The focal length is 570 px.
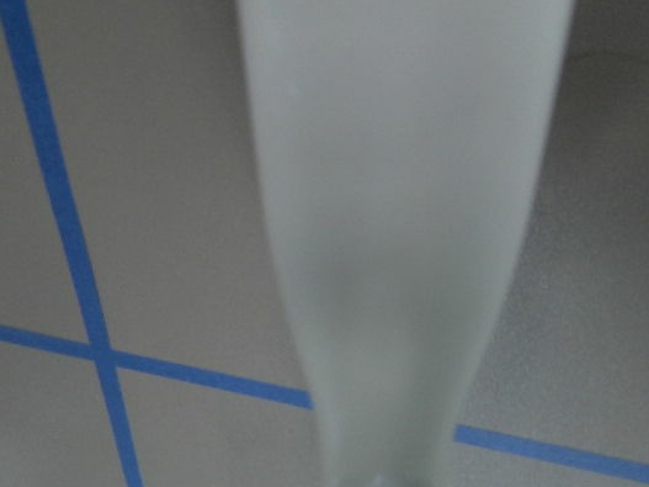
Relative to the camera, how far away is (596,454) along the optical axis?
20.2cm

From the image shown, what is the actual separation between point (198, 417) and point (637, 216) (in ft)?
0.62

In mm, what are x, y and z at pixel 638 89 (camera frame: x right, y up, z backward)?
(72, 35, -133)

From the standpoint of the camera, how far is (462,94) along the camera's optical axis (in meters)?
0.14

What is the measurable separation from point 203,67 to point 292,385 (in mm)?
124

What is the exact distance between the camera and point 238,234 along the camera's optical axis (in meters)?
0.19

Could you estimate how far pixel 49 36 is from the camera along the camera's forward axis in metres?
0.16

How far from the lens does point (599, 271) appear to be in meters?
0.16

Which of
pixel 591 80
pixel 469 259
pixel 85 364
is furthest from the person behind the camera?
pixel 85 364

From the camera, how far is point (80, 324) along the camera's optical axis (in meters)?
0.23

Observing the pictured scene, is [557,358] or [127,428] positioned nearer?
[557,358]

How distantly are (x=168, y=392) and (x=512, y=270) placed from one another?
6.12 inches

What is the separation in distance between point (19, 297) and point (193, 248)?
92mm

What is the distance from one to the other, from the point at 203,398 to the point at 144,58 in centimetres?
14.3

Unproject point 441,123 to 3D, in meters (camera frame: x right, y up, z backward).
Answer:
(0.029, 0.030, -0.144)

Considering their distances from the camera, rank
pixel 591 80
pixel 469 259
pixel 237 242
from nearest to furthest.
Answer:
pixel 591 80, pixel 469 259, pixel 237 242

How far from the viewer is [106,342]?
0.23 meters

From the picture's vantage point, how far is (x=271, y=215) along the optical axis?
0.17m

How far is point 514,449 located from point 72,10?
8.08 inches

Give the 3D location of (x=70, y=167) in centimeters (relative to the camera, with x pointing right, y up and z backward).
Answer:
(-8.3, 2.5, -18.6)

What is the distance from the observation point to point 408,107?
5.61 inches

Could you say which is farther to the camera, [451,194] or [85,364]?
[85,364]

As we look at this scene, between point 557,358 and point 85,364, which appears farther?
point 85,364
